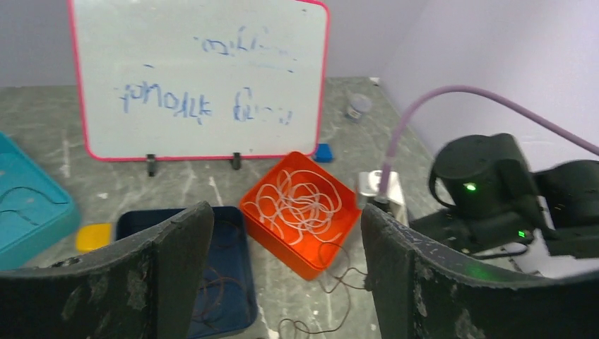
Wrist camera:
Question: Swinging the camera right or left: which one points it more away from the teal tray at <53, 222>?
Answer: Right.

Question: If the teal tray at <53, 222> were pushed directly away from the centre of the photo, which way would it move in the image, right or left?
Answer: Left.

